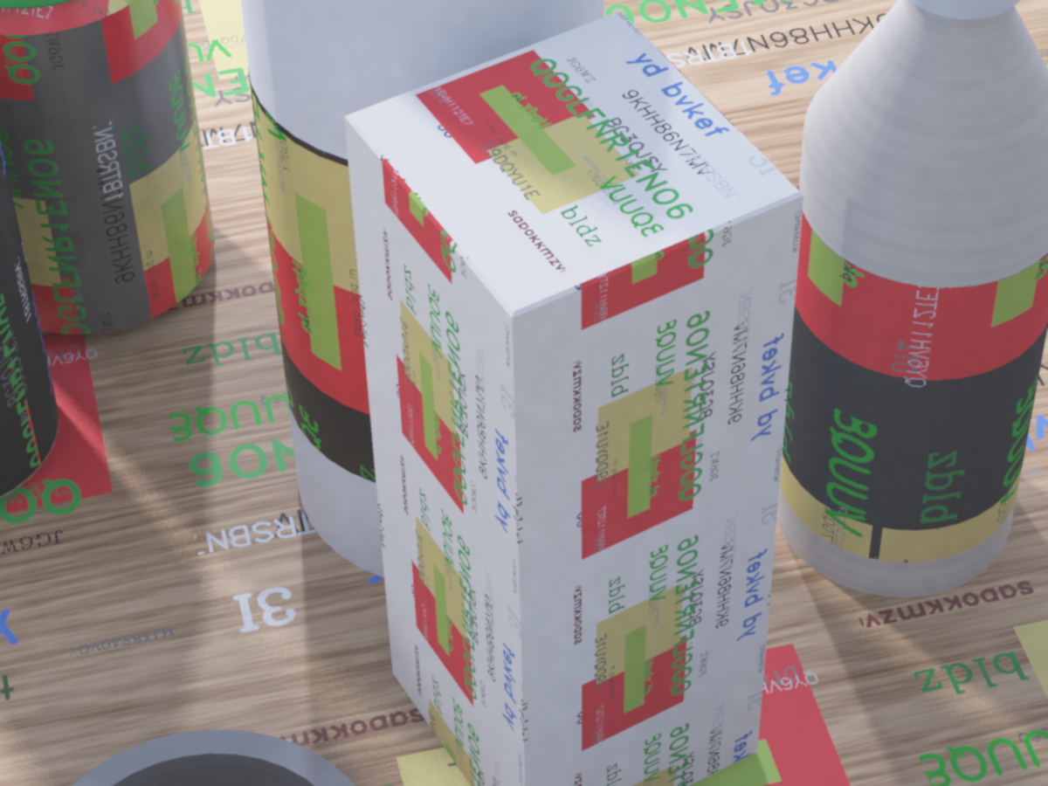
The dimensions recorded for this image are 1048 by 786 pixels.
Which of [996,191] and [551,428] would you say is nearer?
[551,428]

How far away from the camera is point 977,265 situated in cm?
62.4

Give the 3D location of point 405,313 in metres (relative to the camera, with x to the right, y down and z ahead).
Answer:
(-0.026, -0.018, 0.572)

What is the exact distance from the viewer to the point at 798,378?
0.68 meters

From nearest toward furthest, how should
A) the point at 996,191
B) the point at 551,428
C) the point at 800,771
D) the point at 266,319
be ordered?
the point at 551,428 < the point at 996,191 < the point at 800,771 < the point at 266,319

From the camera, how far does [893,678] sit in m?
0.70

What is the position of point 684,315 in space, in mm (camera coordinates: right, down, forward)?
(34, -16, 542)

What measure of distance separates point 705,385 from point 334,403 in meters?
0.15

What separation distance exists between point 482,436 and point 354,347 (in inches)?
4.28

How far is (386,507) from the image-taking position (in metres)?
0.64

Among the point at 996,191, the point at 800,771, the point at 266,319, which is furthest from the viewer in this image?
the point at 266,319

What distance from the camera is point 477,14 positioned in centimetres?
57.8

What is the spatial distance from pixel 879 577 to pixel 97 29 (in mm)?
262

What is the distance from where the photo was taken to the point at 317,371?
67.6 cm

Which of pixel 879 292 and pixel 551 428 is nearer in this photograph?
pixel 551 428

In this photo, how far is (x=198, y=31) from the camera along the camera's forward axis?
89.3 centimetres

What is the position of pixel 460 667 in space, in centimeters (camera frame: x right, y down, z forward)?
(-1.6, 6.8, 63.9)

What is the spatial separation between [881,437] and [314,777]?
0.17 metres

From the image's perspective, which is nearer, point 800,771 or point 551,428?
point 551,428

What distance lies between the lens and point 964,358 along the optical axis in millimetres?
647

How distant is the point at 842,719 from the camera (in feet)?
2.25

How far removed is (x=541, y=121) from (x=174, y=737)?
20.1 centimetres
